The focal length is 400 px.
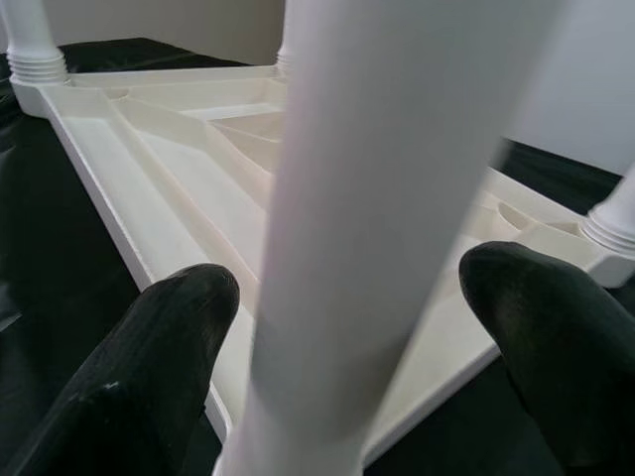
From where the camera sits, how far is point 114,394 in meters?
0.056

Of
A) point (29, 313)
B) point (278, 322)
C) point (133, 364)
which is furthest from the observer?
point (29, 313)

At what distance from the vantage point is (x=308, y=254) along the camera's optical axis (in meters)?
0.073

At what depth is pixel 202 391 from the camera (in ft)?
0.248

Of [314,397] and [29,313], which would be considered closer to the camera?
[314,397]

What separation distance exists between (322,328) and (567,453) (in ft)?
0.147

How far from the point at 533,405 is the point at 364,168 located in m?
0.053

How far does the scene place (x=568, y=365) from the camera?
0.065 m

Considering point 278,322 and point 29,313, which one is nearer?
point 278,322

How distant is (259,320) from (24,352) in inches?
6.41

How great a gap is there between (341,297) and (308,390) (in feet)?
0.078

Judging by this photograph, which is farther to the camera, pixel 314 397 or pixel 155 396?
pixel 314 397

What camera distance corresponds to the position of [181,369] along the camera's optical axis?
6.7 centimetres

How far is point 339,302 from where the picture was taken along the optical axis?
74 mm

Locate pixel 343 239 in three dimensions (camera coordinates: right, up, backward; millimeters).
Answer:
(4, -1, -69)

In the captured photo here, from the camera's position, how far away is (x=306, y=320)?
0.078 m

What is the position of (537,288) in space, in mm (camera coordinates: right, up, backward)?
(41, -10, -74)

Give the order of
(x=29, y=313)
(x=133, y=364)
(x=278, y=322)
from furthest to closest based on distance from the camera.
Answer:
(x=29, y=313), (x=278, y=322), (x=133, y=364)

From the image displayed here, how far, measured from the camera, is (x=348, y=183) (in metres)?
0.063

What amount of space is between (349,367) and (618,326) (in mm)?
46

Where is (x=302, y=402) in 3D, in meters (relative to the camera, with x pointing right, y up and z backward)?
(-0.003, -0.036, -0.085)

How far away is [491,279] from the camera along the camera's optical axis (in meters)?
0.083

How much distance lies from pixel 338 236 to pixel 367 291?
0.042ft
